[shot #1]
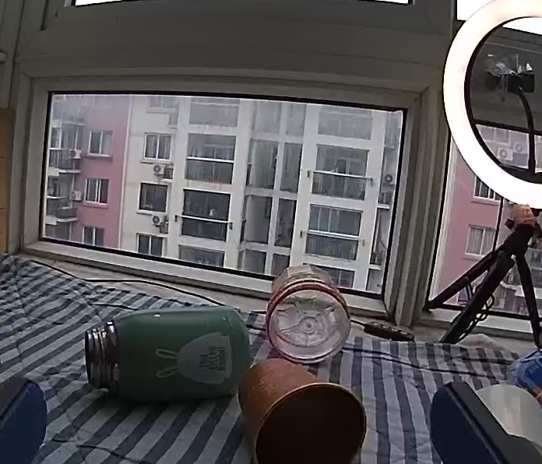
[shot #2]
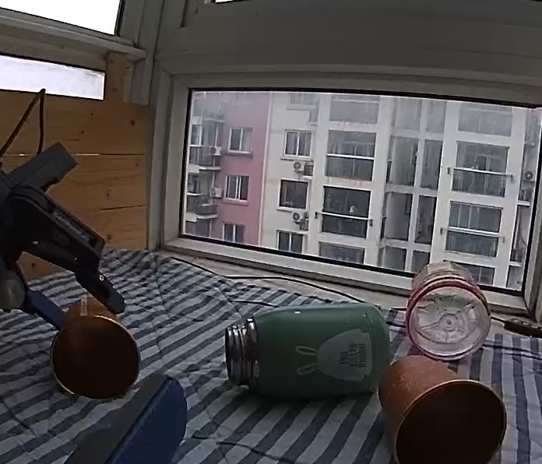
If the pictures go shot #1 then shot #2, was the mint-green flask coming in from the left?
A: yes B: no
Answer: A
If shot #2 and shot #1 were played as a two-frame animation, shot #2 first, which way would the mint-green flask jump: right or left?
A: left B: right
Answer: A
